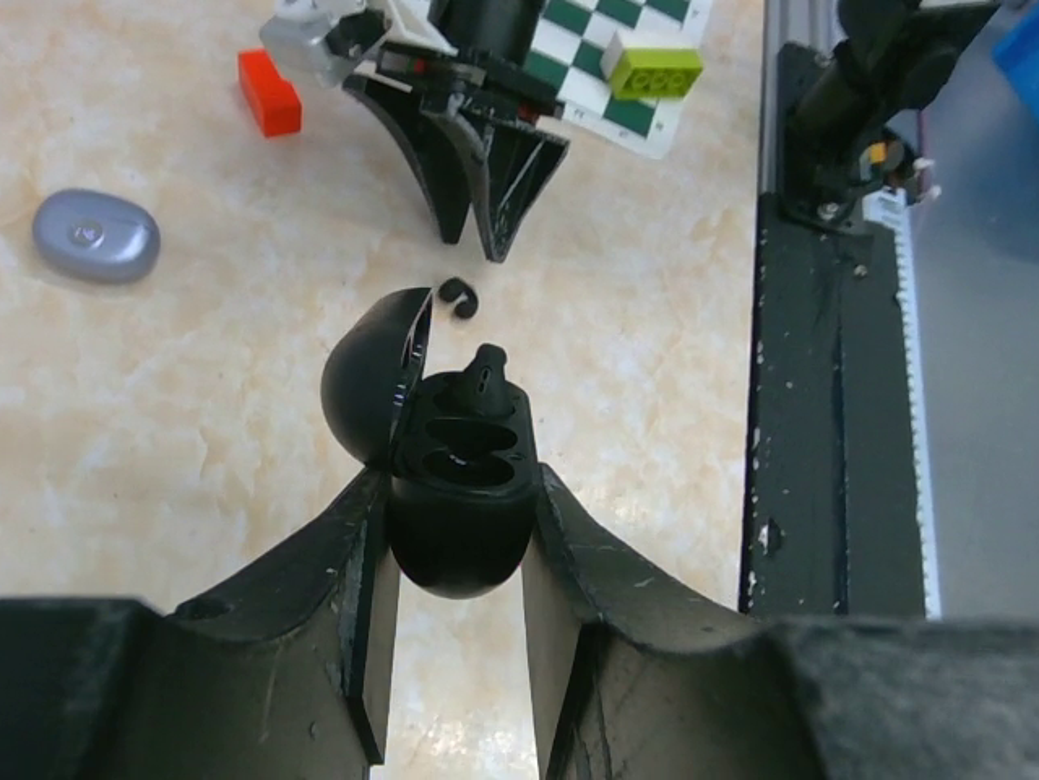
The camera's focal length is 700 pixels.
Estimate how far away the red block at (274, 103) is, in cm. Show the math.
Real size ≈ 5.6 cm
Opposite edges: (248, 51), (289, 133)
Size in the image = √((289 − 248)² + (133 − 51)²) = 92 px
Depth = focal length × real size / size in the image = 700 × 5.6 / 92 = 42.6 cm
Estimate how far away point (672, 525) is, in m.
0.410
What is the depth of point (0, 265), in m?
0.378
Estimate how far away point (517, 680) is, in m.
0.355
